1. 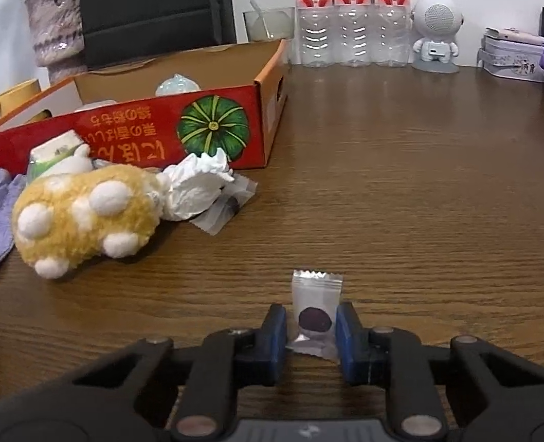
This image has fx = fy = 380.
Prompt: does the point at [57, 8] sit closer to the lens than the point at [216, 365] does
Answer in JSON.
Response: {"answer": false}

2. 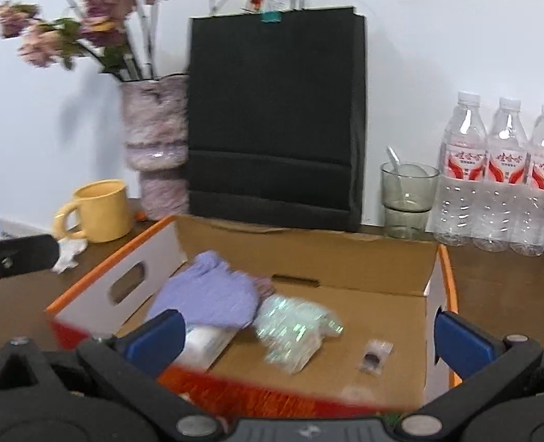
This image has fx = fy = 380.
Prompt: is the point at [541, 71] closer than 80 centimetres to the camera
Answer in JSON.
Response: {"answer": true}

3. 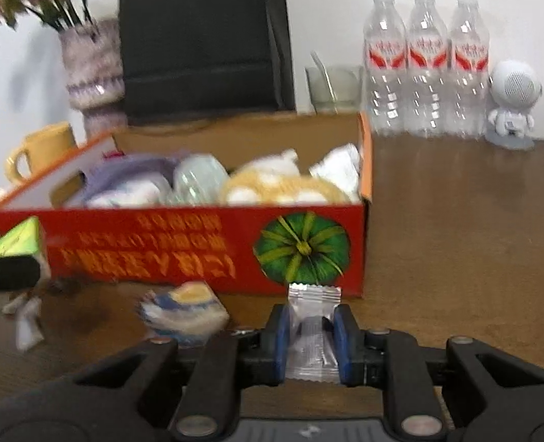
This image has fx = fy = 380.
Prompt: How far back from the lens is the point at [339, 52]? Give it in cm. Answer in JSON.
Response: {"answer_cm": 56.0}

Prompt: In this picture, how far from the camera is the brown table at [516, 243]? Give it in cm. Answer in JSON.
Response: {"answer_cm": 27.2}

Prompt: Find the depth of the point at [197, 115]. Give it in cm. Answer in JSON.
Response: {"answer_cm": 54.8}

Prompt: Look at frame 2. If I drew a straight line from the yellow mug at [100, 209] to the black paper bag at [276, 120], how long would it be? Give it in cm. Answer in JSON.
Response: {"answer_cm": 30.3}

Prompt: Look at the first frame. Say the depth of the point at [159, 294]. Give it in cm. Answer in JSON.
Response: {"answer_cm": 20.4}

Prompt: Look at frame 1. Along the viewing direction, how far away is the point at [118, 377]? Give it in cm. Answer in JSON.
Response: {"answer_cm": 7.9}

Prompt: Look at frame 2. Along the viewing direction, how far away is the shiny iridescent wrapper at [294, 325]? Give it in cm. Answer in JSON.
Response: {"answer_cm": 31.1}

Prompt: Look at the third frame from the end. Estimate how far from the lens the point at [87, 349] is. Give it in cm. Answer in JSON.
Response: {"answer_cm": 17.5}

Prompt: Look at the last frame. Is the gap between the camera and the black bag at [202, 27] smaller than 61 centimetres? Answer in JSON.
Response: {"answer": true}

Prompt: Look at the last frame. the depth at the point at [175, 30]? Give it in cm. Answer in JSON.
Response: {"answer_cm": 49.8}

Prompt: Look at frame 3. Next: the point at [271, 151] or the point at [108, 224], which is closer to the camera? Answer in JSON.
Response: {"answer": "point at [108, 224]"}

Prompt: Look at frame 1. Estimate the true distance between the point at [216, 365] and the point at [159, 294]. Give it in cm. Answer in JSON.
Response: {"answer_cm": 13.4}

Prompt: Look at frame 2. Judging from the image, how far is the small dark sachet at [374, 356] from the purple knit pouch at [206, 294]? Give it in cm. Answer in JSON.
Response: {"answer_cm": 16.6}

